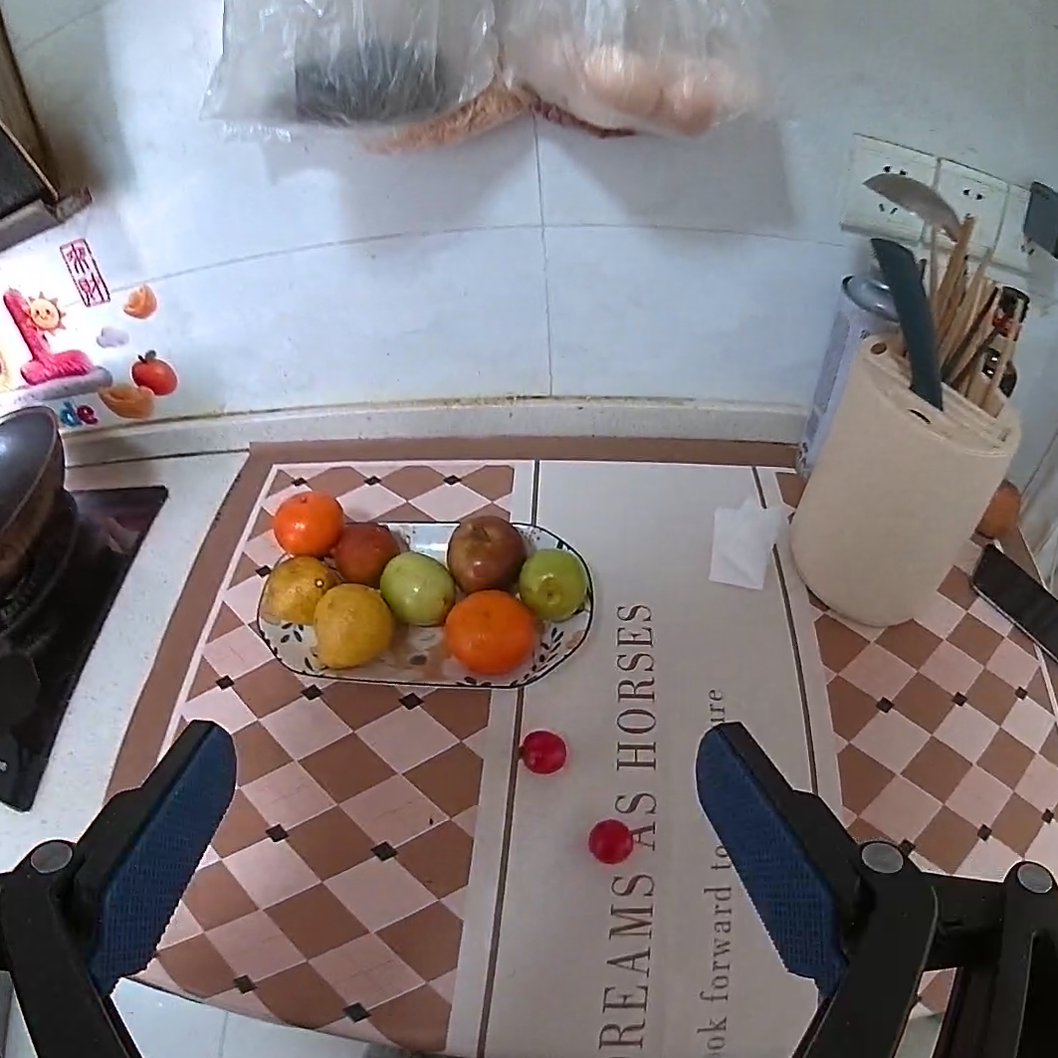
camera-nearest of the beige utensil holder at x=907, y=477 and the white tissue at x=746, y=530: the beige utensil holder
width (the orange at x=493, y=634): 6 cm
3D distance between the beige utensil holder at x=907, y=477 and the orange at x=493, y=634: 32 cm
